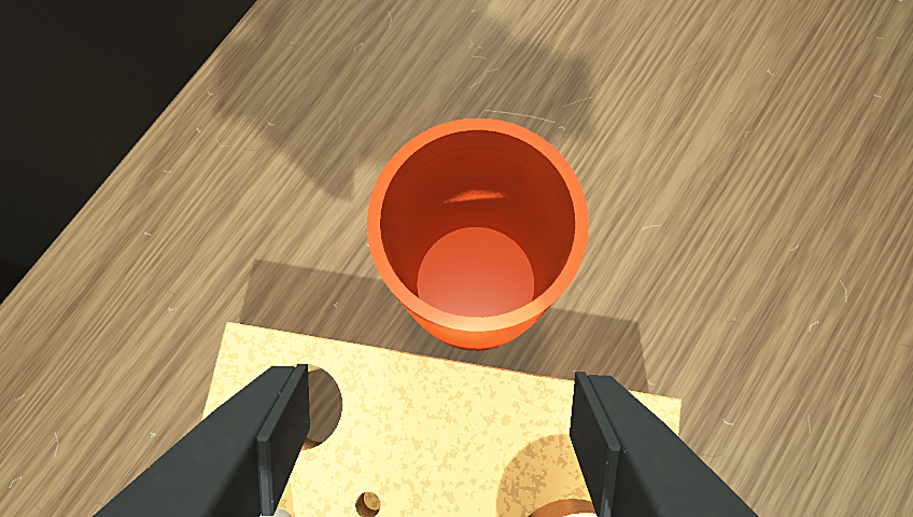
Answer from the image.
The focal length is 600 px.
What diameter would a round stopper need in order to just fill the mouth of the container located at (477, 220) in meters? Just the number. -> 0.05
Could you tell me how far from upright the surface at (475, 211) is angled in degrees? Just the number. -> 2
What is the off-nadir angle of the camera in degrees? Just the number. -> 13
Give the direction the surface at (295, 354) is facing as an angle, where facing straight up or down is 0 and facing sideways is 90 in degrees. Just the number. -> 0
